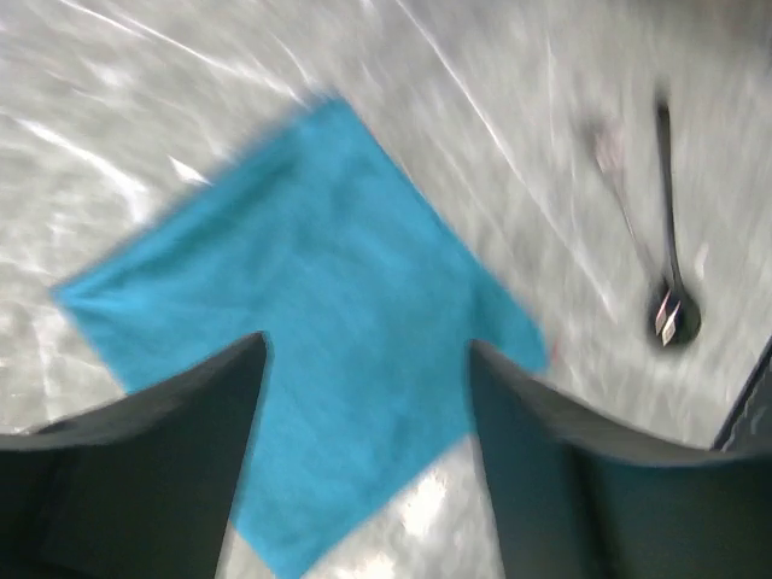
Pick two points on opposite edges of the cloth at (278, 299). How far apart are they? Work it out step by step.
True span ~ 24.8 cm
Edges: (191, 197), (422, 468)
Apparent span = sqrt((422 - 191)**2 + (468 - 197)**2) = 356 px
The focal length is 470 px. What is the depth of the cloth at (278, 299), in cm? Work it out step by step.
Depth = focal length * true span / apparent span = 470 * 24.8 / 356 = 32.7 cm
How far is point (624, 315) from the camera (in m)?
0.345
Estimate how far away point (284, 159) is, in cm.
34.4
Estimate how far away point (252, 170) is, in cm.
34.2
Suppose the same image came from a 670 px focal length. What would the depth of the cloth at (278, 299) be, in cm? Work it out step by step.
Depth = focal length * true span / apparent span = 670 * 24.8 / 356 = 46.7 cm
